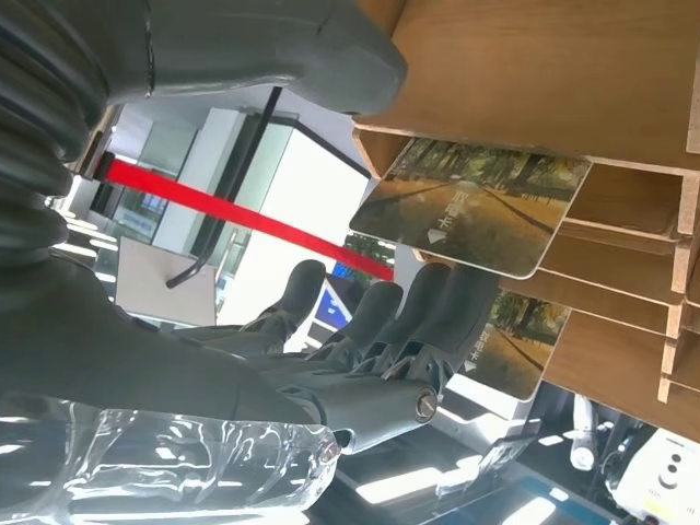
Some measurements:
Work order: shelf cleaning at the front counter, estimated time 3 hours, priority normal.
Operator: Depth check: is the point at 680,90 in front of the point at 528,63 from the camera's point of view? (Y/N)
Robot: Y.
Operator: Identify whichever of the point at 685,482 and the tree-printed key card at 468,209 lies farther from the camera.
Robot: point at 685,482
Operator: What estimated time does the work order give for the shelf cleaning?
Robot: The estimated time is 3 hours.
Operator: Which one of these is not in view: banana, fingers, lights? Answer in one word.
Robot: Banana
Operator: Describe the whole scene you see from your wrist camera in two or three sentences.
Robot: My dark grey hand is reaching in beside a wooden rack with several compartments, close to cards printed with a picture of autumn trees. A bright red strap stretches across the background of a brightly lit indoor space. Clear, shiny plastic covers part of the lower left of the view.
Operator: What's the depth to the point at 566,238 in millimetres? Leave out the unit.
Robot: 144
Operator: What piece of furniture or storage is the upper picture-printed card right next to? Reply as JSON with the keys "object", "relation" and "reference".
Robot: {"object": "upper picture-printed card", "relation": "next to", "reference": "wooden rack"}
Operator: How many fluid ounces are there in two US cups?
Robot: There are 16 US fluid ounces in two US cups.
